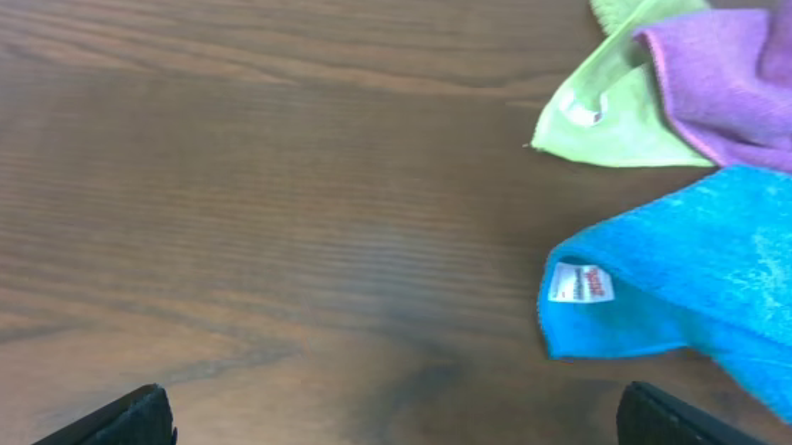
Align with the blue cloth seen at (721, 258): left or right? Pretty sure it's right.
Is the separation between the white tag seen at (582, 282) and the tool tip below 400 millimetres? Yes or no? yes
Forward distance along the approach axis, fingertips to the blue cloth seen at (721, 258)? Estimated 13.6 centimetres.
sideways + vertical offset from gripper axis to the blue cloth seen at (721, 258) It's 16.7 centimetres right and 2.8 centimetres down in the gripper's frame.
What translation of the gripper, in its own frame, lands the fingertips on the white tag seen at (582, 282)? In the gripper's own frame, the offset from the fingertips to the white tag seen at (582, 282) is 9.8 centimetres right, 4.1 centimetres down and 13.5 centimetres forward.
